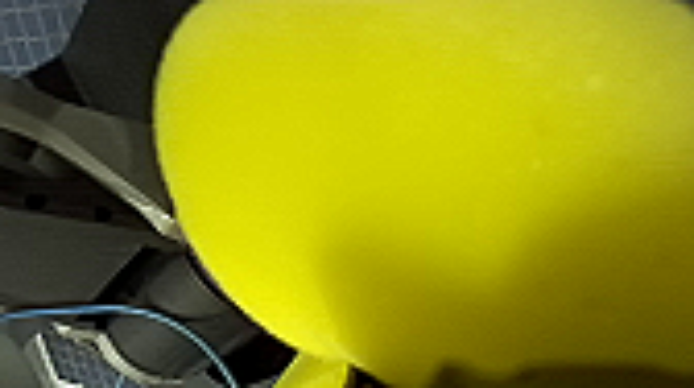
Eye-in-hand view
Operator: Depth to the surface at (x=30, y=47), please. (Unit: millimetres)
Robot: Approximately 721 millimetres.
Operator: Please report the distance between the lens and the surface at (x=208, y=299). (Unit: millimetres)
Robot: About 229 millimetres.
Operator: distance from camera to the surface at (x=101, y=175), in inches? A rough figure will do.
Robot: The camera is 8 inches from the surface at (x=101, y=175).
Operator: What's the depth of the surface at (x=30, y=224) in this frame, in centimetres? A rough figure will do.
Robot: 19 centimetres.
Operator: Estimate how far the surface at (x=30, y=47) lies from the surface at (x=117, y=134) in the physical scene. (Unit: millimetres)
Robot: Estimated: 744 millimetres.
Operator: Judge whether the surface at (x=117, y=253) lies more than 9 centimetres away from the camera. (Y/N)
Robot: Y
